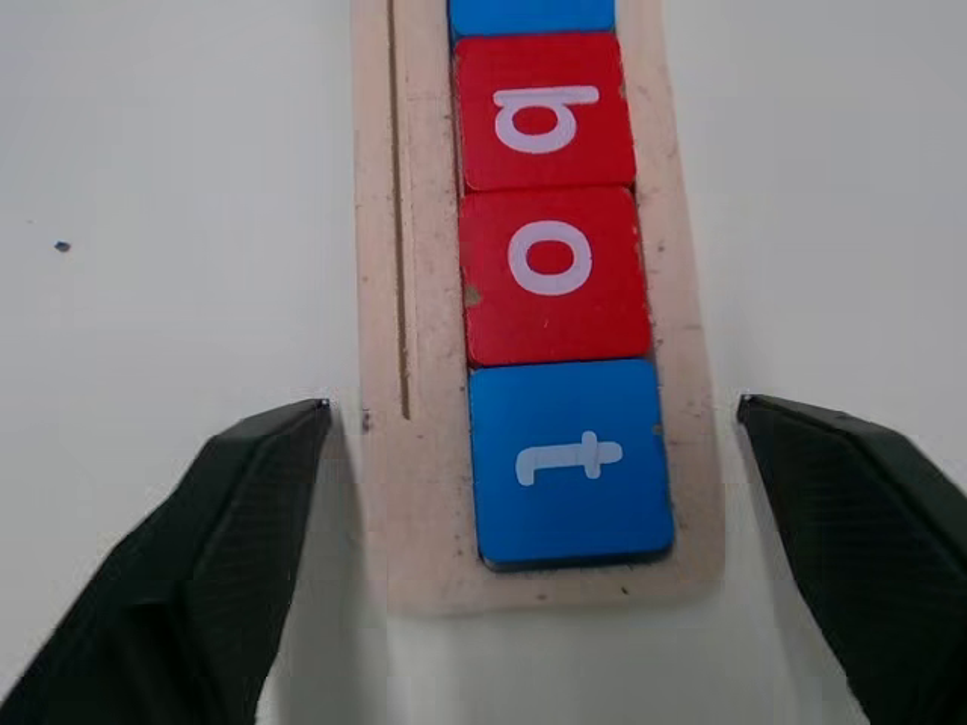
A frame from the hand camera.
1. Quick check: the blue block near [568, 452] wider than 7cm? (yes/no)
no
